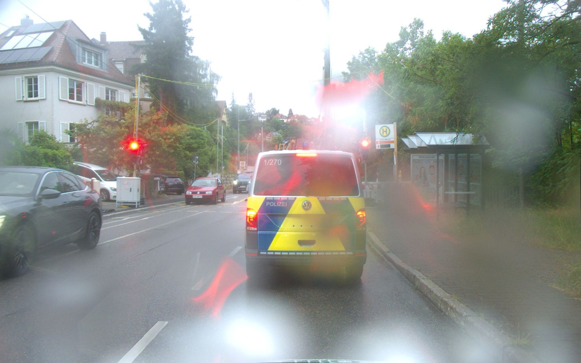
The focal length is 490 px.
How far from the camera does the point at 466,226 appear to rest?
1248cm

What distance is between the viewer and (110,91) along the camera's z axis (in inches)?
1550

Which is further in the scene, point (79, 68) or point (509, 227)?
point (79, 68)

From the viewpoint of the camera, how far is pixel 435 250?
997 cm

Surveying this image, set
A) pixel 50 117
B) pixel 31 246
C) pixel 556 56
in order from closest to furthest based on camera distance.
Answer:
pixel 31 246
pixel 556 56
pixel 50 117

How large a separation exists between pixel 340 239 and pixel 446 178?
13.2 meters

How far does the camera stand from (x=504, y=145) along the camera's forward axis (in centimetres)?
2241

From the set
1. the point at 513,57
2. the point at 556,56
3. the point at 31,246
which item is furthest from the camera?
the point at 513,57

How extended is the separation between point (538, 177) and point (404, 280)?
1396 cm

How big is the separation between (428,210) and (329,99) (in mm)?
40178

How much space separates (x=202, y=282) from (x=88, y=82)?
111 feet

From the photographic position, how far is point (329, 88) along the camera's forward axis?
58019mm

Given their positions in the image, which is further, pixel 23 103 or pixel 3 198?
pixel 23 103

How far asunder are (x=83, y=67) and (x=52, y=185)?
2995cm

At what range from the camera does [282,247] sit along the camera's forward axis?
696cm

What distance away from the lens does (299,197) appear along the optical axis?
6989 millimetres

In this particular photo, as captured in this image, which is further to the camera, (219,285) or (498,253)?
(498,253)

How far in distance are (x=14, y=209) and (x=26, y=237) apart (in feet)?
1.45

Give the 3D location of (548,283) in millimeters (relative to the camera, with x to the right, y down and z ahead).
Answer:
(3359, 1324, 6484)

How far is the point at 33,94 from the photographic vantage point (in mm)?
39288

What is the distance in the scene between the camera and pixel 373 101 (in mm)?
35004

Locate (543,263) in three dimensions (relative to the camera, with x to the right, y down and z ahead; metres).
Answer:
(4.22, 1.39, 8.31)

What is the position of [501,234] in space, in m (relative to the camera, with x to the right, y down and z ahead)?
(4.76, 1.23, 11.28)
